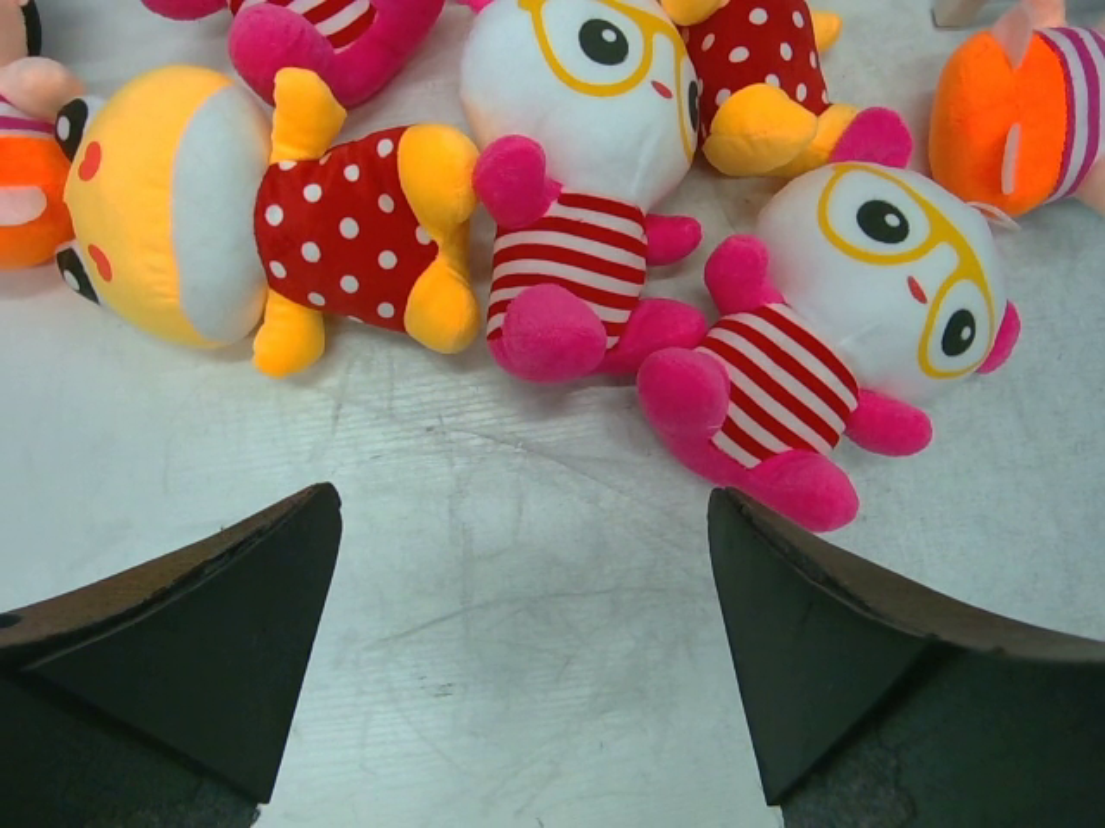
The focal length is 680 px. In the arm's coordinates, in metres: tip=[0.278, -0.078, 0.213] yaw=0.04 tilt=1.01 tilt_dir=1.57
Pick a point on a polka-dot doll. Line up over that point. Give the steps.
Polka-dot doll: at (772, 121)
Spot straight below the gripper: (516, 503)
Gap right in the picture: about 0.106 m
Gap up in the picture: about 0.163 m
Picture right, in the arm's axes = (cos(yaw), sin(yaw)) = (cos(0.04), sin(0.04)) = (0.999, 0.040)
Picture up, in the arm's axes = (-sin(yaw), cos(yaw)) = (-0.040, 0.999)
Move = gap right * picture right + gap up * picture up = 0.106 * (0.999, 0.040) + 0.163 * (-0.040, 0.999) = (0.099, 0.167) m
Target = tip + move = (0.278, -0.078) + (0.099, 0.167) = (0.377, 0.089) m
Length of the move = sqrt(0.099^2 + 0.167^2) = 0.194 m
Lined up to begin with (within 0.02 m)? 0.194 >= 0.02, so no
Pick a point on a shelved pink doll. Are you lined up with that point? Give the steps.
Shelved pink doll: at (354, 43)
Spot straight below the gripper: (516, 503)
Gap right in the picture: about -0.081 m
Gap up in the picture: about 0.213 m
Picture right, in the arm's axes = (cos(yaw), sin(yaw)) = (cos(0.04), sin(0.04)) = (0.999, 0.040)
Picture up, in the arm's axes = (-sin(yaw), cos(yaw)) = (-0.040, 0.999)
Move = gap right * picture right + gap up * picture up = -0.081 * (0.999, 0.040) + 0.213 * (-0.040, 0.999) = (-0.089, 0.210) m
Target = tip + move = (0.278, -0.078) + (-0.089, 0.210) = (0.189, 0.132) m
Length of the move = sqrt((-0.089)^2 + 0.210^2) = 0.228 m
Lined up (within 0.02 m)? 0.228 >= 0.02, so no
